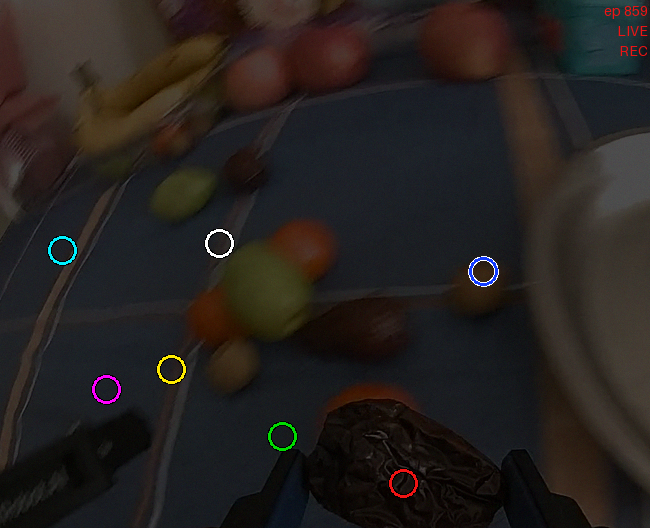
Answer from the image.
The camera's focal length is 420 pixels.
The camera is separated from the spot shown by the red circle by 8.8 cm.
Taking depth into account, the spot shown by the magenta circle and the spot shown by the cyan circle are 24.9 cm apart.
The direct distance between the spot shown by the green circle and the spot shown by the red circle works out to 10.8 cm.
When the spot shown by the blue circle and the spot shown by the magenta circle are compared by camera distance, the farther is the spot shown by the magenta circle.
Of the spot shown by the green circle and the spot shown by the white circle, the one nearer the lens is the spot shown by the green circle.
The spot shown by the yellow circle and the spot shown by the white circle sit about 9.6 cm from each other.
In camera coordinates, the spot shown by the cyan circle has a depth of 41.7 cm.
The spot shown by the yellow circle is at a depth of 23.7 cm.
